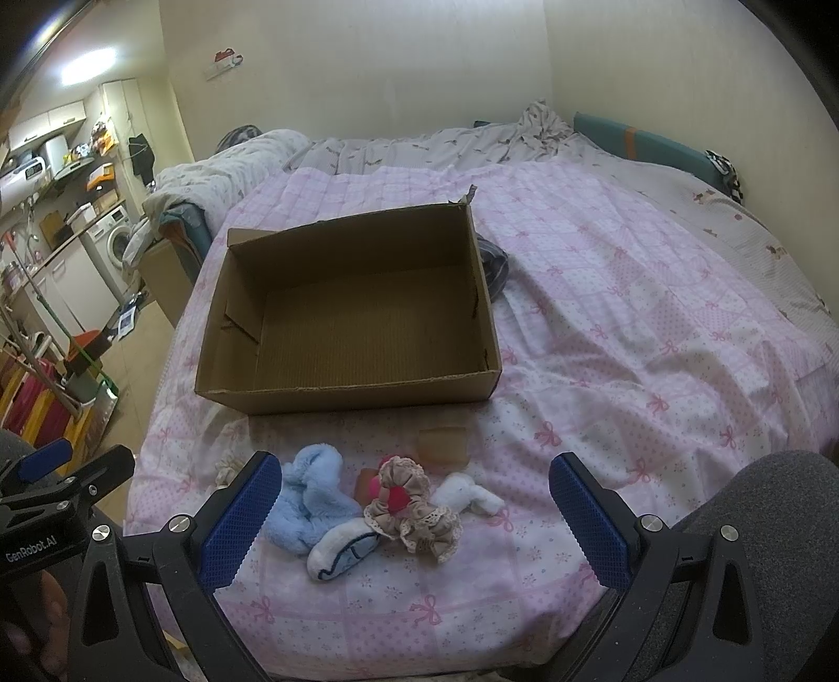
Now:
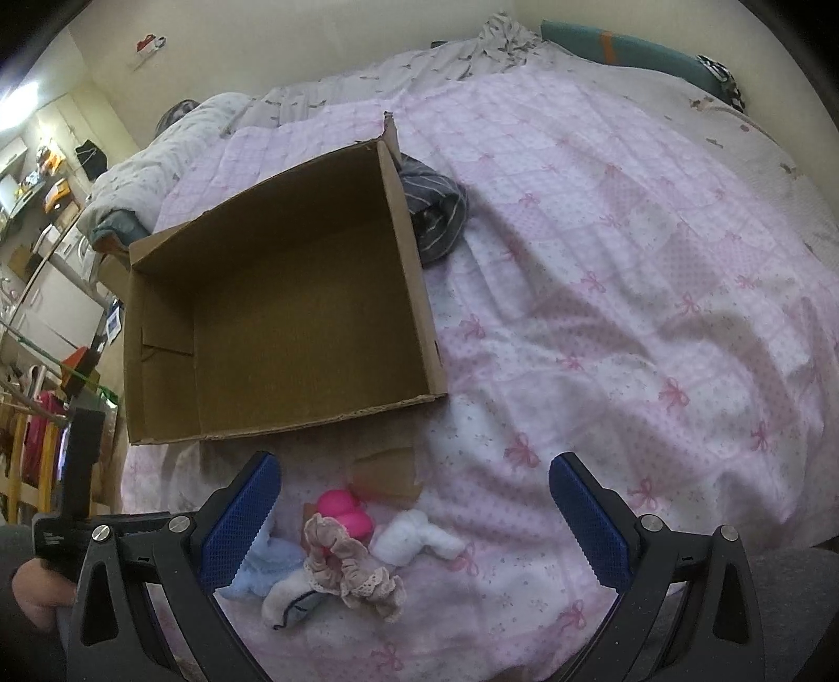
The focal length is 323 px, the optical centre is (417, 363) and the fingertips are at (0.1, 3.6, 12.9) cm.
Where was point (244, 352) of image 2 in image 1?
[313, 348]
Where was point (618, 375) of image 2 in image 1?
[616, 392]
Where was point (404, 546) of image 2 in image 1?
[458, 495]
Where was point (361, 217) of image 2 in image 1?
[430, 262]
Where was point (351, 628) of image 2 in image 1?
[395, 580]
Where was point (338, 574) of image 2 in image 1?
[397, 519]
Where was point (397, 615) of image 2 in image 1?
[452, 551]
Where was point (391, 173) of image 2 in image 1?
[472, 229]
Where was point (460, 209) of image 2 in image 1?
[504, 269]
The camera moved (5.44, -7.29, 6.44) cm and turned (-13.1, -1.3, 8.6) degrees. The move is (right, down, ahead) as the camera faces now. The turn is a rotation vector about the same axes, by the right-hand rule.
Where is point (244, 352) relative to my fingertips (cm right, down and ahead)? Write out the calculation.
Same point in image 1: (313, 348)
Lens distortion: too large to triangulate
Depth by eye: about 29.3 cm
Right of the camera: about -17.4 cm
Down from the camera: about -1.1 cm
Offset = (right, down, depth) - fingertips = (-17.4, -1.1, 29.3) - (0.1, 3.6, 12.9) = (-17.5, -4.7, 16.4) cm
Between the fingers? no
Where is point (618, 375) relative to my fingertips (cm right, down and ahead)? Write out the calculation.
Same point in image 1: (616, 392)
Lens distortion: large, but it has little effect on this depth
With the camera's turn undone = (616, 392) rotated by (13.1, 1.3, -8.6) degrees = (626, 286)
Parallax in y = 286 - 375 = -89 px
Pixels from centre = 286 - 363 = -77 px
Depth = (focal length * move down - pixels from centre * move ahead) / parallax = (323 * (-7.29) - (-77) * 6.44) / (-89) = (-2354.67 - (-495.88)) / (-89) = -1858.79 / (-89) = 20.9 cm
Right of the camera: about 15.2 cm
Down from the camera: about 0.9 cm
Offset = (right, down, depth) - fingertips = (15.2, 0.9, 20.9) - (0.1, 3.6, 12.9) = (15.1, -2.7, 8.0) cm
Between the fingers? no
